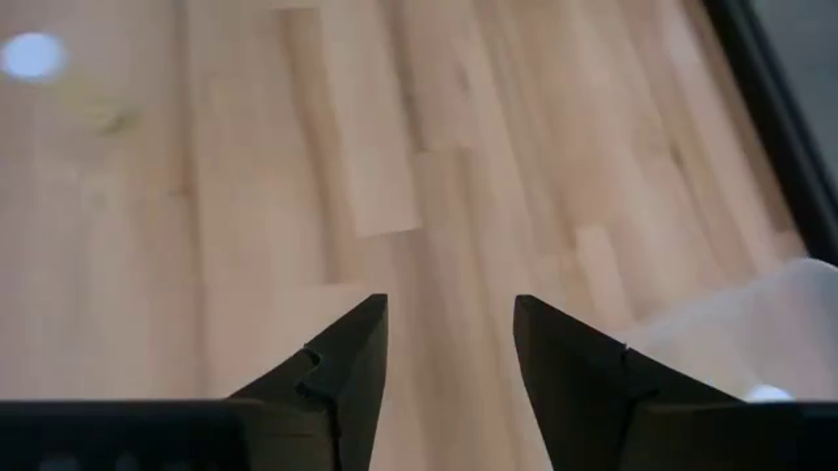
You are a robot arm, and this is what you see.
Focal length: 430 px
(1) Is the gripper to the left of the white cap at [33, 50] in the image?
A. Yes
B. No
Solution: B
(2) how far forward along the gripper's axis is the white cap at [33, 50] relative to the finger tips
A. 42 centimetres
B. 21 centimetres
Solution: B
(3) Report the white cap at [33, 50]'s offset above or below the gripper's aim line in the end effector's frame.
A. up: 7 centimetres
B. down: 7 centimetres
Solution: A
